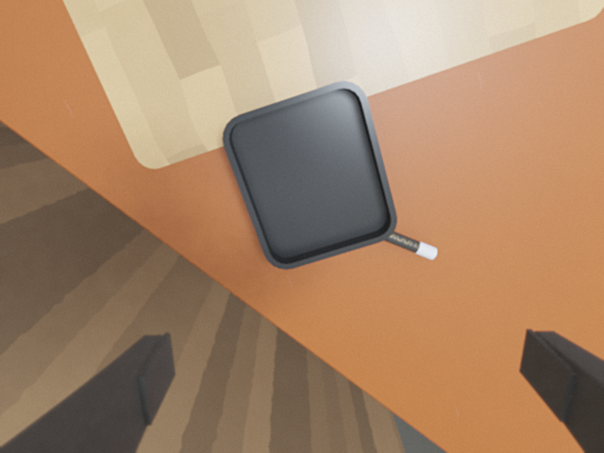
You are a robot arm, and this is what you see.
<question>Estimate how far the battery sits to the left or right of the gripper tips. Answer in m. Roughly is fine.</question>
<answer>right: 0.08 metres</answer>
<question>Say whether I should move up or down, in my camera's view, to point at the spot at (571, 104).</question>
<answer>up</answer>
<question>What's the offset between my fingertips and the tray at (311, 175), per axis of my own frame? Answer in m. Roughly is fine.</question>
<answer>left: 0.01 metres, then up: 0.01 metres, then forward: 0.22 metres</answer>
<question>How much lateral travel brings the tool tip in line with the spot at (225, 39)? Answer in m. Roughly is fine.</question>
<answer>left: 0.07 metres</answer>
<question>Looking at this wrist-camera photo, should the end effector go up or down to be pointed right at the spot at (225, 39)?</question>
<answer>up</answer>
